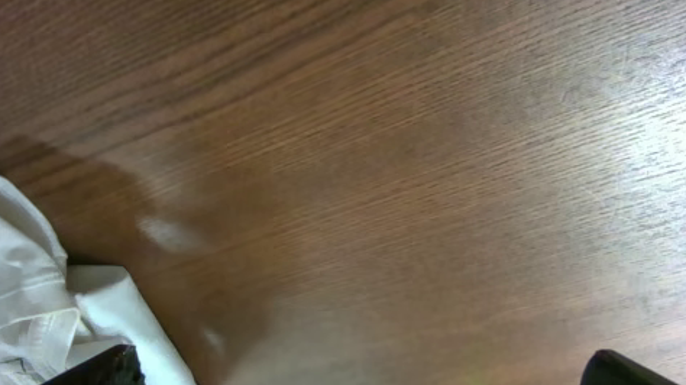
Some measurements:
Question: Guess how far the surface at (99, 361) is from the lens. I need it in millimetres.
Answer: The surface at (99, 361) sits about 83 millimetres away.

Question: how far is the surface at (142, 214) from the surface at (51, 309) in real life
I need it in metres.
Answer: Somewhere around 0.073 metres.

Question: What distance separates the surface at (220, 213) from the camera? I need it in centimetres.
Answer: Somewhere near 24.9 centimetres.

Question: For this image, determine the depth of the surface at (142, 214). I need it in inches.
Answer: Looks like 10.0 inches.

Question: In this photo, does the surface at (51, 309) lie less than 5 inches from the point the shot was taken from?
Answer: No

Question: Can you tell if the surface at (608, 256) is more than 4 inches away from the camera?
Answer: Yes

